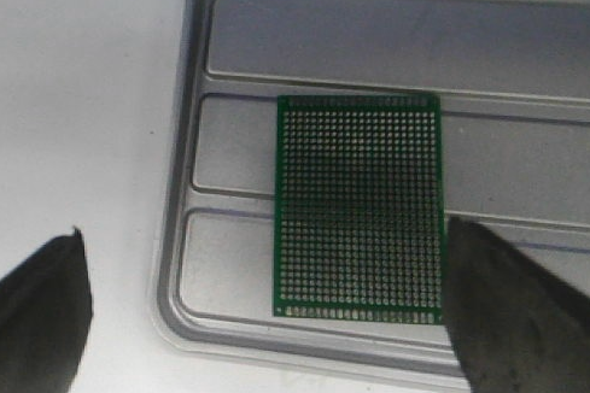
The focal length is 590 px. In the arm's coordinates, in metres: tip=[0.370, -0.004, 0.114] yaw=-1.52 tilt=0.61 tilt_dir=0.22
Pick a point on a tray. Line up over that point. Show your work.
Tray: at (530, 52)
Spot straight below the gripper: (302, 264)
Error right in the picture ~ 0.087 m
Error up in the picture ~ 0.076 m
Picture right, in the arm's axes = (cos(yaw), sin(yaw)) = (cos(-1.52), sin(-1.52)) = (0.051, -0.999)
Picture up, in the arm's axes = (-sin(yaw), cos(yaw)) = (0.999, 0.051)
Move = error right * picture right + error up * picture up = 0.087 * (0.051, -0.999) + 0.076 * (0.999, 0.051) = (0.080, -0.083) m
New position = tip + move = (0.370, -0.004) + (0.080, -0.083) = (0.450, -0.087) m
Distance to move = sqrt(0.080**2 + (-0.083)**2) = 0.115 m
Lined up already (within 0.02 m)? 0.115 >= 0.02, so no
